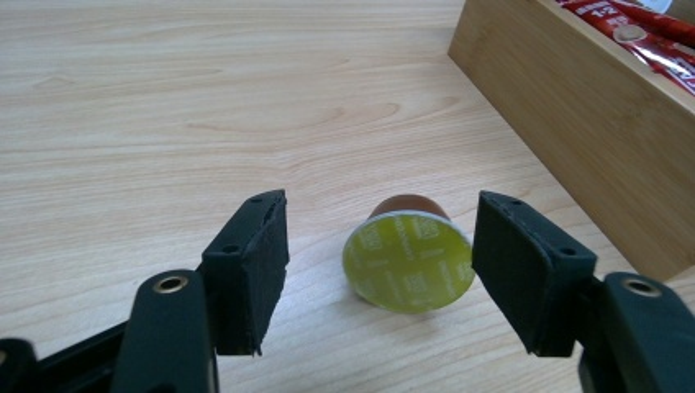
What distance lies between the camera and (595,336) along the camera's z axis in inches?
2.52

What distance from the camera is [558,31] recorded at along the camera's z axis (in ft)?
0.677

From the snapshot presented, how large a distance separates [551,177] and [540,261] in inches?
7.19

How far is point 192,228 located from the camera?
17.4cm

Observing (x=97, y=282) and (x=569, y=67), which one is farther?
(x=569, y=67)

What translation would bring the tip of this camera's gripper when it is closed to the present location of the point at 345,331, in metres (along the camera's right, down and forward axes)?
(-0.011, 0.050, 0.039)

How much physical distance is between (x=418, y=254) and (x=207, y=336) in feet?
0.324

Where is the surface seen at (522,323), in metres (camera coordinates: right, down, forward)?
(0.039, 0.028, 0.079)

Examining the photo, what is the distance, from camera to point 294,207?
19.0 cm

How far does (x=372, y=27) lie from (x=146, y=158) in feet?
0.756

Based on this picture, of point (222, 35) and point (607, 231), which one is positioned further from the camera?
point (222, 35)

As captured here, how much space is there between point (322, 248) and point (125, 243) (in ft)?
0.301

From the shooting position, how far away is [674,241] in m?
0.169

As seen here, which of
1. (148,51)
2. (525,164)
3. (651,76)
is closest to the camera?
(651,76)

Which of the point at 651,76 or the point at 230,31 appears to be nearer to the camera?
the point at 651,76

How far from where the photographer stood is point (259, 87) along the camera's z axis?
9.81 inches

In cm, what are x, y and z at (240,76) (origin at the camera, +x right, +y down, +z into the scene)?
(-7.7, -8.7, 25.5)

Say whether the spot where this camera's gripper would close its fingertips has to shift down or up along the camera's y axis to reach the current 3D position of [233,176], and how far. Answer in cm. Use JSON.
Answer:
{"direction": "up", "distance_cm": 1.9}

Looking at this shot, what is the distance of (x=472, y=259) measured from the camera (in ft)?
0.347

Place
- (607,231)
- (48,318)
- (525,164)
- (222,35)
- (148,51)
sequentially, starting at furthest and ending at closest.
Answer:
(222,35)
(148,51)
(525,164)
(607,231)
(48,318)

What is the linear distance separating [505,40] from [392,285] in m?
0.197

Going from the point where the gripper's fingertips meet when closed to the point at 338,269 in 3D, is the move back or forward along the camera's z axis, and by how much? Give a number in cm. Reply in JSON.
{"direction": "forward", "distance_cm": 5.7}

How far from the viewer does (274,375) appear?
13.8cm

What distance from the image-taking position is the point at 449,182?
0.215m

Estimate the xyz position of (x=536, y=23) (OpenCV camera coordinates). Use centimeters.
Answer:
(11.8, -10.8, 22.0)

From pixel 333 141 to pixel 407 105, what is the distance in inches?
2.72

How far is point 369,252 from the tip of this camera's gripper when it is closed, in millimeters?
34
